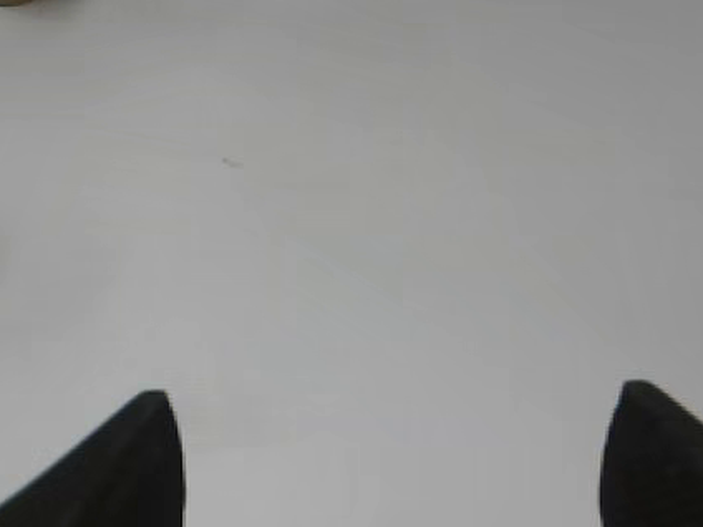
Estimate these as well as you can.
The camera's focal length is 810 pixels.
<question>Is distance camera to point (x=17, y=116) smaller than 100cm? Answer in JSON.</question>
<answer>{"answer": true}</answer>
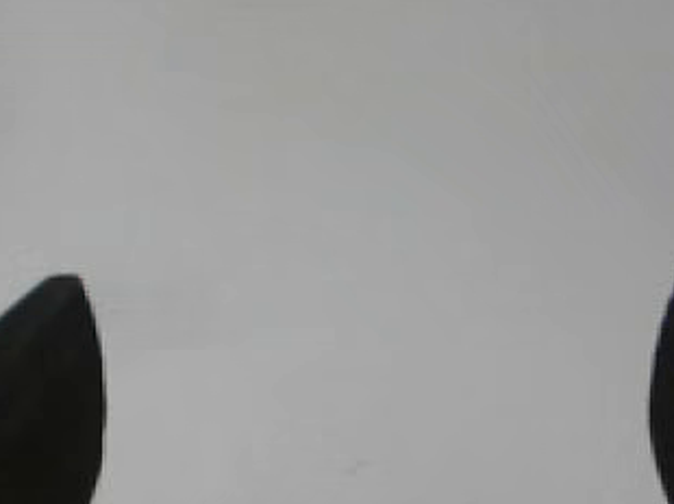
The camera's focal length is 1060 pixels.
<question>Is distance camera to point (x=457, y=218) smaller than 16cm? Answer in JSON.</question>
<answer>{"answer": false}</answer>
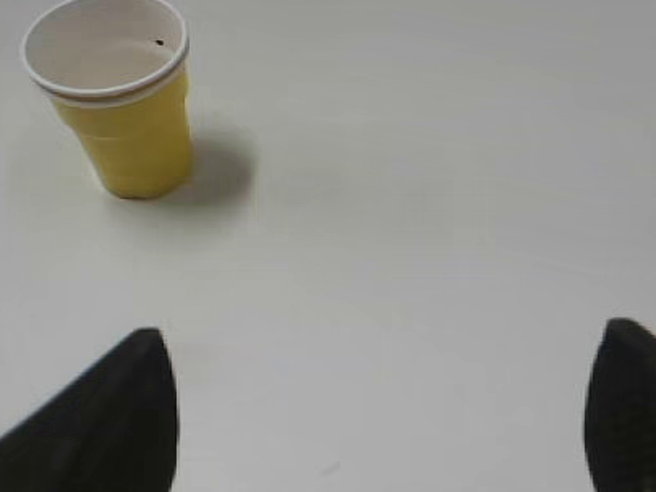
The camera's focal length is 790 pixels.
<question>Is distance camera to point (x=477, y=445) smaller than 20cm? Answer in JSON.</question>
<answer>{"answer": false}</answer>
